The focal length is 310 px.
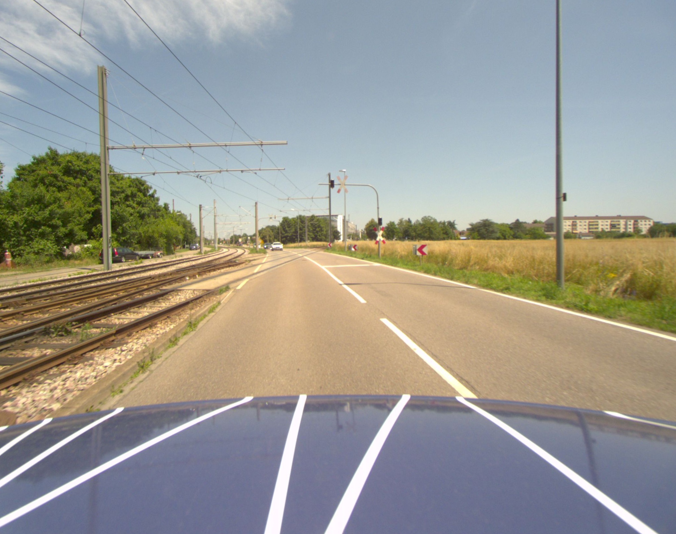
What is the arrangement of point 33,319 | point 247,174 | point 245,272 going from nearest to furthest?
1. point 33,319
2. point 245,272
3. point 247,174

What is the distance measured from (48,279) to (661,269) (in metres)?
24.2

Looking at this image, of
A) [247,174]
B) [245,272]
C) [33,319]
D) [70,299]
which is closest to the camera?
[33,319]

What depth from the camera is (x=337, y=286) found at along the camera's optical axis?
10.5 m

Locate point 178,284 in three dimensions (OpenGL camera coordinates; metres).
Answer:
(-6.87, -0.77, -12.44)

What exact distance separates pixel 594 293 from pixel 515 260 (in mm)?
4023

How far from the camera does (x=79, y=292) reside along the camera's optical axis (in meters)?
9.56

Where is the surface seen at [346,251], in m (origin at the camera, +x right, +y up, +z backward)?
(0.66, 1.61, -31.14)

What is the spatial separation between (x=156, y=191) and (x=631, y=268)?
45.5m

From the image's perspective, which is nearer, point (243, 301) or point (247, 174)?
point (243, 301)

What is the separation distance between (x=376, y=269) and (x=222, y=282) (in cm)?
764

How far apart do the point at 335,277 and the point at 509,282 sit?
6.10m

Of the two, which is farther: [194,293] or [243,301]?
[194,293]

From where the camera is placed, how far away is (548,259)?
11326 millimetres

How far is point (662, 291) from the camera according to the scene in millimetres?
6929

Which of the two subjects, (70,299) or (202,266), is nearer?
(70,299)

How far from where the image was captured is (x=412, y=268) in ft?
49.4

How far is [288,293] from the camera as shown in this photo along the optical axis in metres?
9.40

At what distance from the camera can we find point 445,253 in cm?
1526

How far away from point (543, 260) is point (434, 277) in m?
3.63

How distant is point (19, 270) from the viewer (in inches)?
739

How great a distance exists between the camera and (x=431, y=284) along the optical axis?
34.7 feet

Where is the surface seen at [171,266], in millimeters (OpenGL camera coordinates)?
(-12105, 59, -20850)
